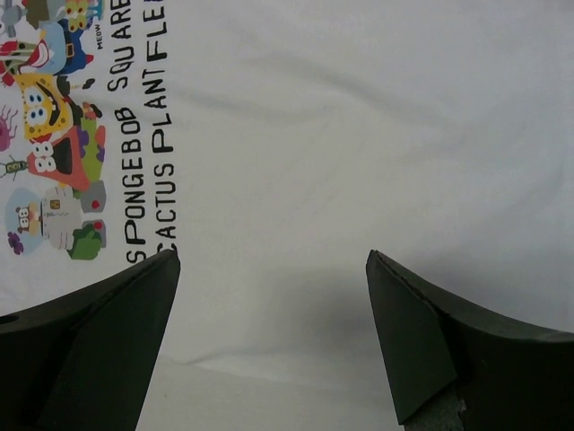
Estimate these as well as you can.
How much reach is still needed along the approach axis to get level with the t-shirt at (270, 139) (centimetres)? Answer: 12.4 cm
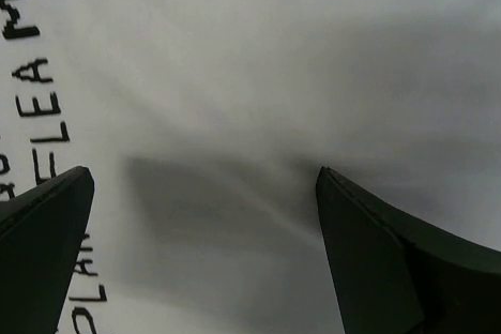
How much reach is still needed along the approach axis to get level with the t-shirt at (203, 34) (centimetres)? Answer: 3.6 cm
